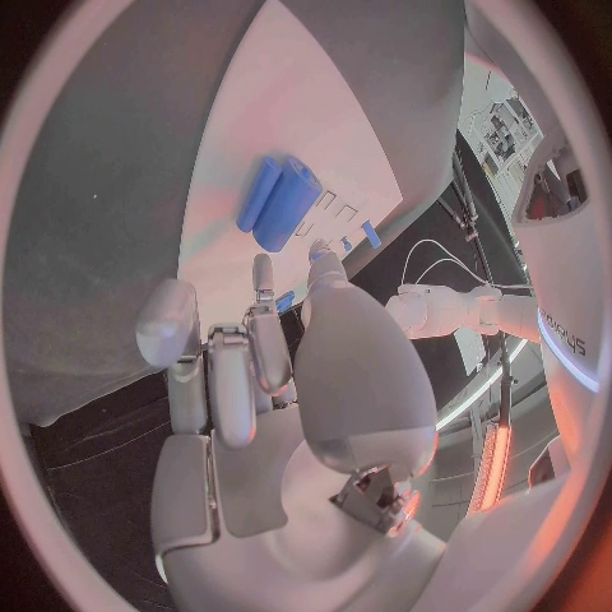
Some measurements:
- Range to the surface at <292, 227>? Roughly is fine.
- That's 13 cm.
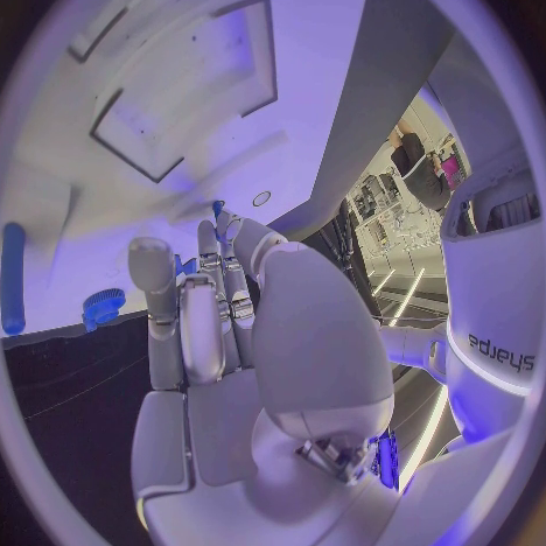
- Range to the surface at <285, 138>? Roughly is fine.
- That's 10 cm.
